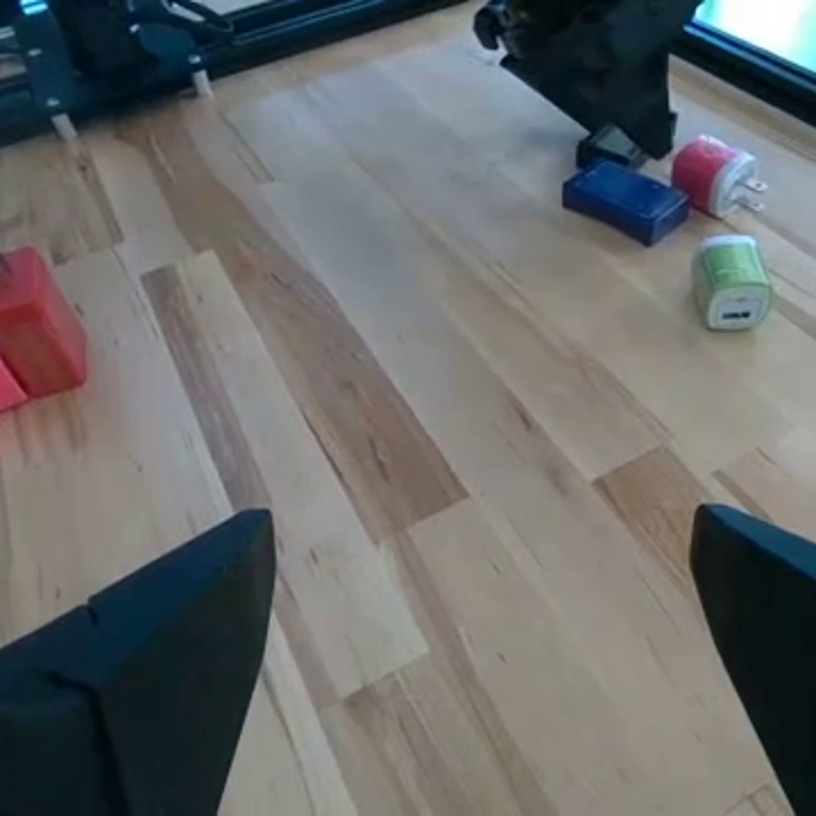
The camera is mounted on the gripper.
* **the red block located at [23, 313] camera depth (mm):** 328
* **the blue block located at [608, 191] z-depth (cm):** 40.2
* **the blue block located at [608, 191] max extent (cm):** 6.3
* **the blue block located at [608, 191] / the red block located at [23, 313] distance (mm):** 299
